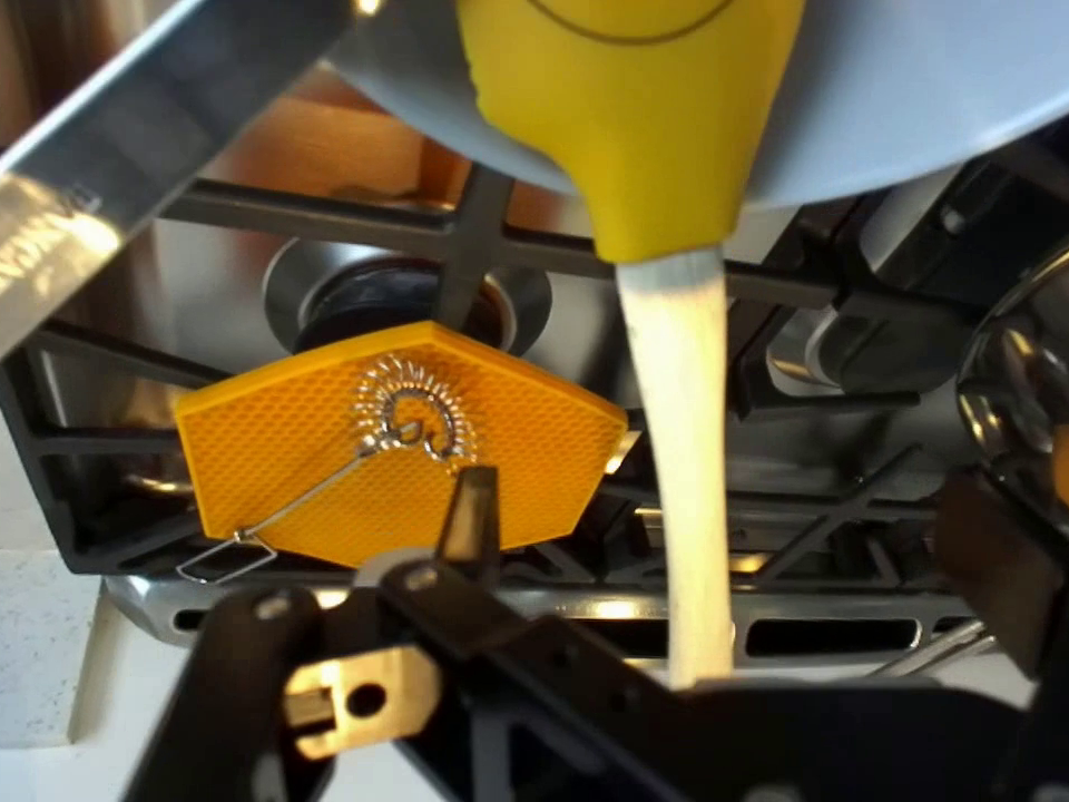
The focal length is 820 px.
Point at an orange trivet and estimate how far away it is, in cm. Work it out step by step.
Location: (309, 480)
Edge pixels: (187, 467), (625, 417)
Size in pixels = √((625 − 187)² + (467 − 417)²) = 441 px
Real size ≈ 16.7 cm
Distance = focal length × real size / size in pixels = 820 × 16.7 / 441 = 31.1 cm
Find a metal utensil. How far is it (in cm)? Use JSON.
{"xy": [42, 245], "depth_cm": 13.4}
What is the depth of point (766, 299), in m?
0.29
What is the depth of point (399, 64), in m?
0.16
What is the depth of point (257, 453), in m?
0.31
